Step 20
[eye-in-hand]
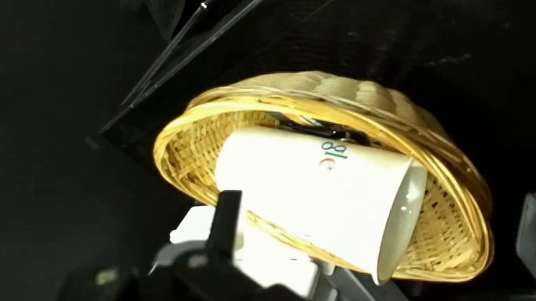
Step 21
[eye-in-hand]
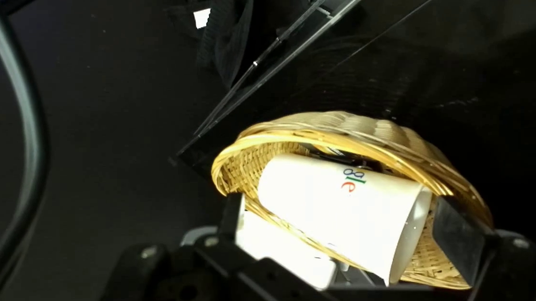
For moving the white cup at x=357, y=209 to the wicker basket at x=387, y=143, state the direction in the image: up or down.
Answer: Up
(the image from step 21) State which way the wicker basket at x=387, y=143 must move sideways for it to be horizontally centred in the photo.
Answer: Left
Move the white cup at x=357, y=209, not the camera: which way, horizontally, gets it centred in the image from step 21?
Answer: Left
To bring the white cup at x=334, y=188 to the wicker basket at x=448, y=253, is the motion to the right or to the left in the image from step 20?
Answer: Right
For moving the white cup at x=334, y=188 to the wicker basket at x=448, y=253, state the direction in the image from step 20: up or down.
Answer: Down
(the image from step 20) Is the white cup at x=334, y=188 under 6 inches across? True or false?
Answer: True
